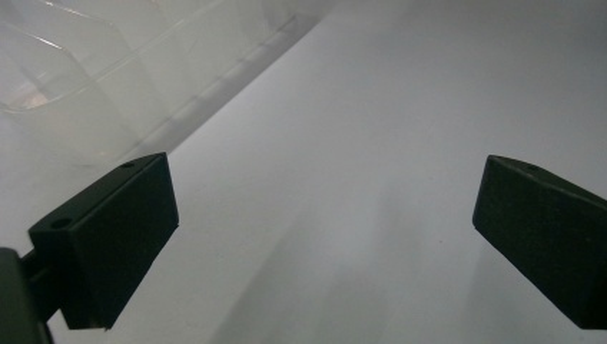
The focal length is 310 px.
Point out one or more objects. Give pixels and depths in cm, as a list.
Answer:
- tub (86, 79): 15.1 cm

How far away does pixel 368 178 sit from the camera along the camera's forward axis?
0.539 feet

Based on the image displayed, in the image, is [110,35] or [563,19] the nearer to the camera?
[110,35]

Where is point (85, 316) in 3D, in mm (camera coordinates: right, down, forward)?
(-44, 29, 62)

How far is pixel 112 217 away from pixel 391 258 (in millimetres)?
109

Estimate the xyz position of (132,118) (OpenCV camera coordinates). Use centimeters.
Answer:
(-10.0, -3.1, 18.0)

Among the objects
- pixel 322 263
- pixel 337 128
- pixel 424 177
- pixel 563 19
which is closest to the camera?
pixel 322 263

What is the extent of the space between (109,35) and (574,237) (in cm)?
21.4

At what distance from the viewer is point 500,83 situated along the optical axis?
0.674 feet

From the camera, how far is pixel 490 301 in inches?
4.78

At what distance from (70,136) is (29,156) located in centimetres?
6.4

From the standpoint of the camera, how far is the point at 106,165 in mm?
184

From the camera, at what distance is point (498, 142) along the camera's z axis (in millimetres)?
173

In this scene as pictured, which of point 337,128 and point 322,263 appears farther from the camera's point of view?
point 337,128

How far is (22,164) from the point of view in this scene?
0.191m

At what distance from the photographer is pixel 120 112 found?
17.2 cm

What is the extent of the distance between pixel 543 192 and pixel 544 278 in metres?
0.019

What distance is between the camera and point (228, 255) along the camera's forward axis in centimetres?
14.2
